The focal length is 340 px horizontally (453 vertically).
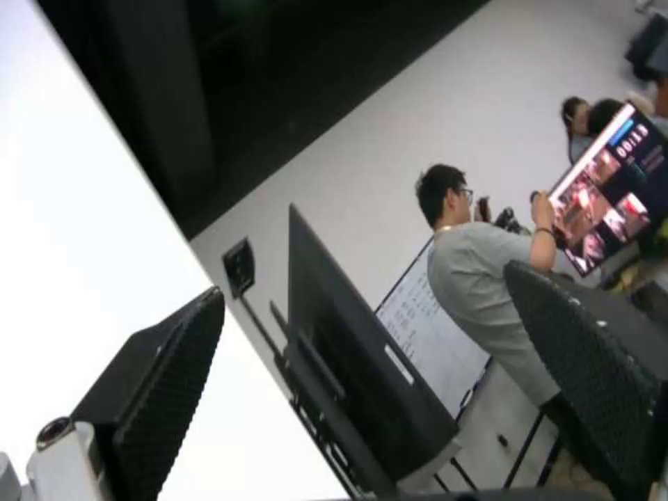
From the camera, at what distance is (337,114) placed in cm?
371.0

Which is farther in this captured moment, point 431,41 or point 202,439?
point 431,41

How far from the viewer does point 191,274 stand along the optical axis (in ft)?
2.616

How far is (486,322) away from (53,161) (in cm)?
141.4

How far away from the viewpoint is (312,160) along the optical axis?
3.435 meters

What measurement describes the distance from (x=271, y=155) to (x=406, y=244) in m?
1.469

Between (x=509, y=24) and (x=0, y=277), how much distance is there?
5697 mm

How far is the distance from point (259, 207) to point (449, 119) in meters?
2.341

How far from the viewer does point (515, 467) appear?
2.530 m

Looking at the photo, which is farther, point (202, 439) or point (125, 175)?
point (125, 175)

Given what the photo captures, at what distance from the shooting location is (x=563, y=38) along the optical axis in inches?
189.17

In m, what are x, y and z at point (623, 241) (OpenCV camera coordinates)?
(1.325, -0.034, 1.556)

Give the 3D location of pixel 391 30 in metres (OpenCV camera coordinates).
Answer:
(0.723, -2.132, 4.358)

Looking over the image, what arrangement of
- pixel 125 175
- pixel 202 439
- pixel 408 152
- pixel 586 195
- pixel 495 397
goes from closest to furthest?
pixel 202 439
pixel 125 175
pixel 586 195
pixel 495 397
pixel 408 152

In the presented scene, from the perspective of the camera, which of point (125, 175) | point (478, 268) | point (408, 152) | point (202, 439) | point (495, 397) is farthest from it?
point (408, 152)

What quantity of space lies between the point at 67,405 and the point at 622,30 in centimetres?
706.6

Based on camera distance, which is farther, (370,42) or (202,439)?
(370,42)

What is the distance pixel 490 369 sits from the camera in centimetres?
280.8

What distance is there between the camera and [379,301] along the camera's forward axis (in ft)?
9.601

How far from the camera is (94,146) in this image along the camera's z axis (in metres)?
0.886

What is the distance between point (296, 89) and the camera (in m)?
3.739

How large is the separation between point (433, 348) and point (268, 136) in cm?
219.2

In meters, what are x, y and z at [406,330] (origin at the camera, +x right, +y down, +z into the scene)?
(0.565, 0.468, 2.678)
